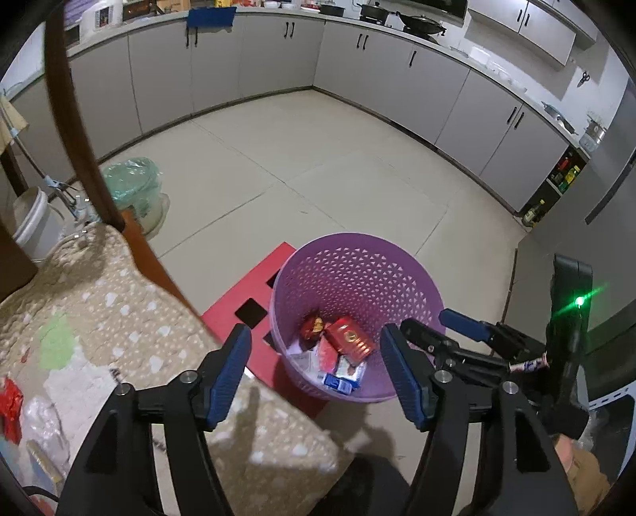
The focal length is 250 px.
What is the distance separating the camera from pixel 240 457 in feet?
0.473

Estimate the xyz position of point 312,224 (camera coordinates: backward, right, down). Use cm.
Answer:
(-88.9, -1.6, -14.5)

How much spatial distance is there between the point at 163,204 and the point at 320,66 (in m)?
1.756

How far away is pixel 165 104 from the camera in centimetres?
101.4

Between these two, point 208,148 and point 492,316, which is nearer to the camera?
point 492,316

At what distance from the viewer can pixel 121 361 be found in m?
0.168

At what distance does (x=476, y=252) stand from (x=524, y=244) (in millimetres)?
408

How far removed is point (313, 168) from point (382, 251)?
2.881 ft

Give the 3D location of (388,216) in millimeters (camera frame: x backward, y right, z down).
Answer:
(-991, 302, -201)

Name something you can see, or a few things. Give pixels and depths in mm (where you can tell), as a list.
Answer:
- blue packet [338,383]: 389 mm
- green-bagged bin [135,187]: 602 mm
- purple perforated basket [358,274]: 381 mm
- red flat box [254,294]: 520 mm
- red wrapper [10,405]
- beige patterned cloth [99,318]

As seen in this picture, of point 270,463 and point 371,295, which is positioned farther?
point 371,295

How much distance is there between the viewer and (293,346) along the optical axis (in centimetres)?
46.5

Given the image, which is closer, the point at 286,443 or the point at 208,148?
the point at 286,443

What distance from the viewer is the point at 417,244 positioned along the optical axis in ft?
3.066

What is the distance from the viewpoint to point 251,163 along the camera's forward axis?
3.416 feet

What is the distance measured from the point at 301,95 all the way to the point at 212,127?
912 millimetres

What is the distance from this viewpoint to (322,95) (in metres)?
1.749

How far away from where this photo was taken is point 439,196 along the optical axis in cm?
117.7
